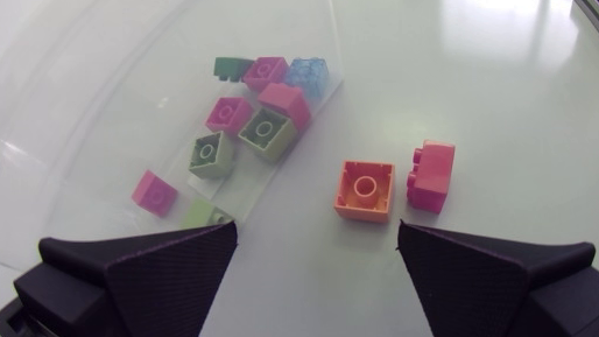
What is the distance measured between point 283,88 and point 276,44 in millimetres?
31

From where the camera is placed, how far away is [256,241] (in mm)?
182

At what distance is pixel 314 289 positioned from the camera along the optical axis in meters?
0.153

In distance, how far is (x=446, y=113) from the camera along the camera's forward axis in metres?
0.176

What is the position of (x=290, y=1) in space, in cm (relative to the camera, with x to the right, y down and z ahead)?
(-0.7, -9.9, 13.5)

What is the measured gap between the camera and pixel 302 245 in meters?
0.170

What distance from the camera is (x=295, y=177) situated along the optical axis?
19.7 centimetres

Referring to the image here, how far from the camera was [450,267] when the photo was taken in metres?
0.065

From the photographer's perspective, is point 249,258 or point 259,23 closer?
point 259,23

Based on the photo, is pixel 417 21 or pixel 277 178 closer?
pixel 277 178

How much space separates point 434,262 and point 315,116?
0.532ft

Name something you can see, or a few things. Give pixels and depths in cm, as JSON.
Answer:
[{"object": "red brick", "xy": [431, 174], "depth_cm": 12.9}, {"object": "orange brick", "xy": [365, 190], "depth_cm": 15.7}]

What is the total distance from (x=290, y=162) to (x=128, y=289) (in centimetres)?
16.5

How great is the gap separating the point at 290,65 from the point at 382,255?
134mm

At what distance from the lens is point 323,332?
137 millimetres

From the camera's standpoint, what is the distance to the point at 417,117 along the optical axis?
0.184m

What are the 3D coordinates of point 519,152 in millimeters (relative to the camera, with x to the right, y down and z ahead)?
(155, -10, 140)

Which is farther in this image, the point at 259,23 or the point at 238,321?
the point at 238,321
